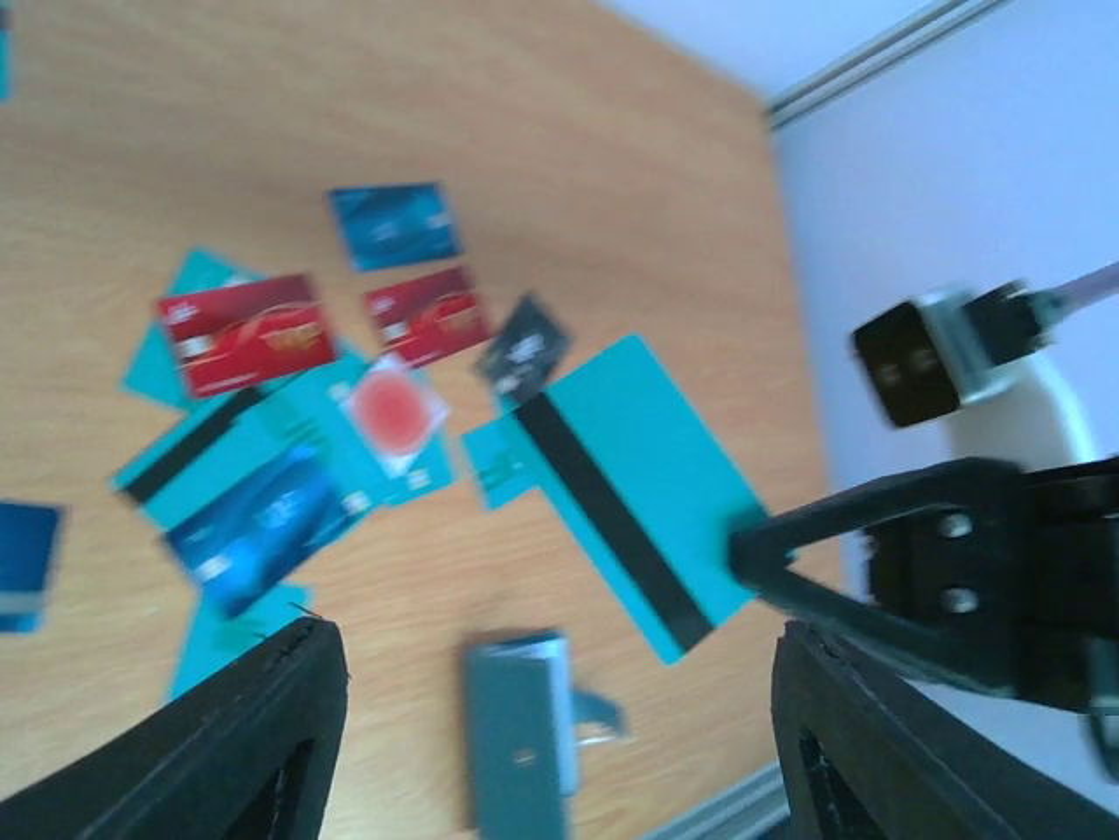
Q: Tell me the width of the thin credit card seen at <429, 319> in the real world.
[A] 8.5cm [B] 2.0cm [C] 3.2cm [D] 5.2cm
A: D
